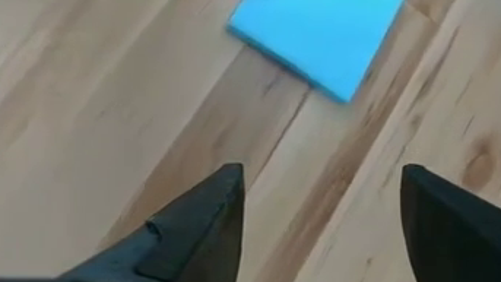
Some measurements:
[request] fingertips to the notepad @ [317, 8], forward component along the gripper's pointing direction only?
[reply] 0.164 metres
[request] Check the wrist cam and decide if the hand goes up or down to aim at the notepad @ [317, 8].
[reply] up
